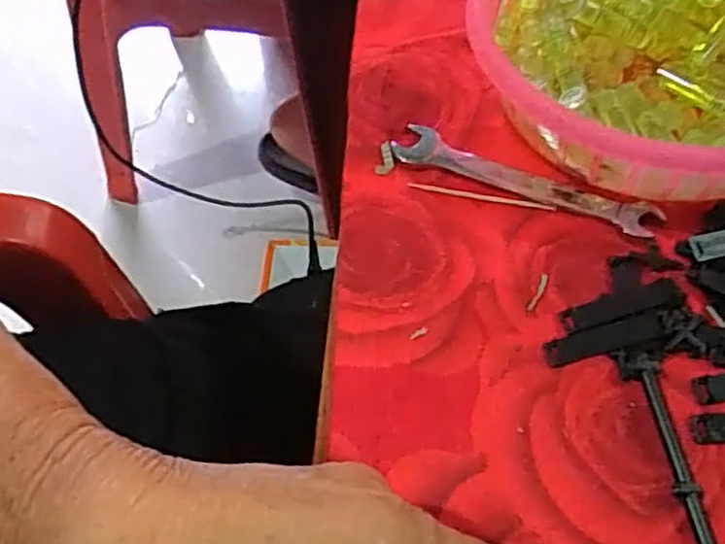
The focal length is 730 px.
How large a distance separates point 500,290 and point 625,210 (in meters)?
0.07

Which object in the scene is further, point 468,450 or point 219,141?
point 219,141

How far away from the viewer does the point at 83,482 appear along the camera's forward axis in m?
0.17

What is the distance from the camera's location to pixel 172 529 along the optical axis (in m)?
0.16

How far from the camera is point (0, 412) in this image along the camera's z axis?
0.17m

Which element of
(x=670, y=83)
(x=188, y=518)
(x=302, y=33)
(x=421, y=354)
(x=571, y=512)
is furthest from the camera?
(x=302, y=33)

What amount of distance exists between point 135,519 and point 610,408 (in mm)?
173

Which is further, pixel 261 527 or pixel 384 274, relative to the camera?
pixel 384 274

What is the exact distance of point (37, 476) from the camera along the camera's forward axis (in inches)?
6.59

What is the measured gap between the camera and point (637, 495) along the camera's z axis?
0.813ft

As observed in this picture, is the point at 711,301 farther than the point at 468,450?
Yes

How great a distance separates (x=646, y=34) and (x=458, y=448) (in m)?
0.20

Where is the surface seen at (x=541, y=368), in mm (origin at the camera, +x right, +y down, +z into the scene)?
(67, 36, 274)

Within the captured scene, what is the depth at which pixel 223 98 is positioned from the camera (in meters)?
1.09

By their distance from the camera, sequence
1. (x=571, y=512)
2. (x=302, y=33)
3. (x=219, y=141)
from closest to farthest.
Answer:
(x=571, y=512), (x=302, y=33), (x=219, y=141)

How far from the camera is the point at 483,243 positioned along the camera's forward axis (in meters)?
0.30

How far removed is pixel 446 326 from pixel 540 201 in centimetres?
7.5

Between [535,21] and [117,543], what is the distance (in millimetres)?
271

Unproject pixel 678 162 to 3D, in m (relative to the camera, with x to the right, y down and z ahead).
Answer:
(0.114, -0.039, 0.264)

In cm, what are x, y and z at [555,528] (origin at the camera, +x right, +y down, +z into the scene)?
(6.4, 8.5, 24.1)

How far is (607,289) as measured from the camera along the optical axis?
288 mm

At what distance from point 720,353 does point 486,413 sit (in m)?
0.09

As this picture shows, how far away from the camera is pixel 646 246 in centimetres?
29.9
